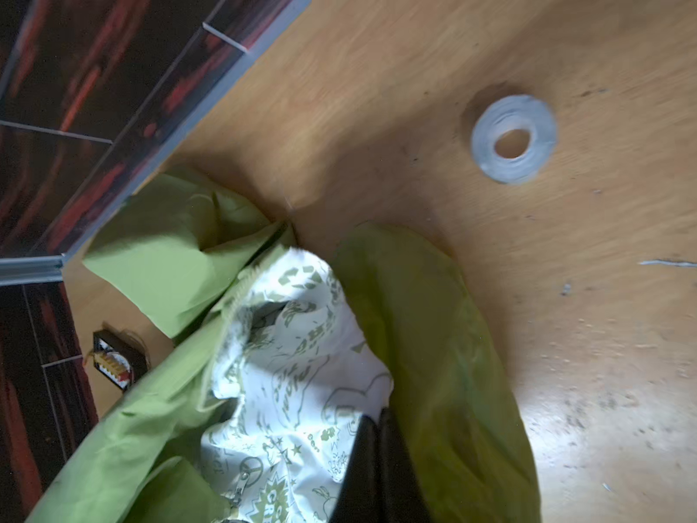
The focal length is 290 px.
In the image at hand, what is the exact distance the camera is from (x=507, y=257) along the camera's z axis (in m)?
0.222

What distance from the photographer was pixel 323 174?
1.016ft

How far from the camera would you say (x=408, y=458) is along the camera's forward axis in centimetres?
7.1

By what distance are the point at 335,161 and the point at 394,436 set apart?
26.4cm

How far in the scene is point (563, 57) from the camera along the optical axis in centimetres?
19.3

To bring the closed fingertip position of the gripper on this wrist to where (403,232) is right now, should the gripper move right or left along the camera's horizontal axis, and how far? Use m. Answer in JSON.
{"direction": "right", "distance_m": 0.041}

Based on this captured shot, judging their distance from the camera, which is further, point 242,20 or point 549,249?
point 242,20

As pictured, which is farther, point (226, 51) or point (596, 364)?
point (226, 51)

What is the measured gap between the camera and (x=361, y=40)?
0.275 metres

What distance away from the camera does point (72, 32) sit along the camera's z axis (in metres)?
0.297

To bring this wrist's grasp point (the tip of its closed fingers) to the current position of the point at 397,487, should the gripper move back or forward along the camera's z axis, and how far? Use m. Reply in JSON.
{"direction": "back", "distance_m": 0.032}

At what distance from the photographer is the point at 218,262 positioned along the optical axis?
279 millimetres

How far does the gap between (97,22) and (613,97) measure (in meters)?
0.441

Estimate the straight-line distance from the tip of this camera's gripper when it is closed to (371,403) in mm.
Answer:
7

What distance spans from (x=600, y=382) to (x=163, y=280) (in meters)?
0.368

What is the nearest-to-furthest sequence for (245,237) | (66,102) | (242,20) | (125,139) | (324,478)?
(324,478), (245,237), (242,20), (66,102), (125,139)

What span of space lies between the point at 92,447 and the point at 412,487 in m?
0.297

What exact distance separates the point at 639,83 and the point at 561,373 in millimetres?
196

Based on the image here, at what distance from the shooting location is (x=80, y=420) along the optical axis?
2.263 ft

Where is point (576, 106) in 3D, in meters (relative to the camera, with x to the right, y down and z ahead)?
(0.162, -0.103, 0.191)

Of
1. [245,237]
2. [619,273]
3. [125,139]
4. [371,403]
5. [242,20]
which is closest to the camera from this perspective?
[371,403]

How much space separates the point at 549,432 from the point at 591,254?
13.4 centimetres

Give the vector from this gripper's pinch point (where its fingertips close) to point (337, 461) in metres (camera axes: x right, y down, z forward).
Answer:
(-0.012, 0.023, 0.020)

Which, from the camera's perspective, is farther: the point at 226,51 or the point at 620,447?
the point at 226,51

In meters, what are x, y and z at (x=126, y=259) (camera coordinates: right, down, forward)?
(-0.193, -0.002, 0.277)

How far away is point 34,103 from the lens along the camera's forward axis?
1.161 ft

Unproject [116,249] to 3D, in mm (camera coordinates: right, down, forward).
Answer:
(-201, -10, 276)
